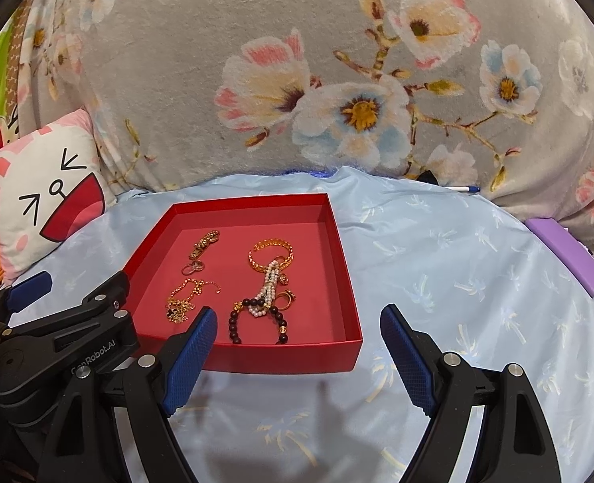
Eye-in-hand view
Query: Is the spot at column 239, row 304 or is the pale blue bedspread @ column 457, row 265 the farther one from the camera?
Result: the pale blue bedspread @ column 457, row 265
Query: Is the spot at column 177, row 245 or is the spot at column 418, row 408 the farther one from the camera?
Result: the spot at column 177, row 245
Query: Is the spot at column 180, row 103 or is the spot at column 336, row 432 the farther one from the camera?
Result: the spot at column 180, row 103
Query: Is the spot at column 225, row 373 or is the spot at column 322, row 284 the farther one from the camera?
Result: the spot at column 322, row 284
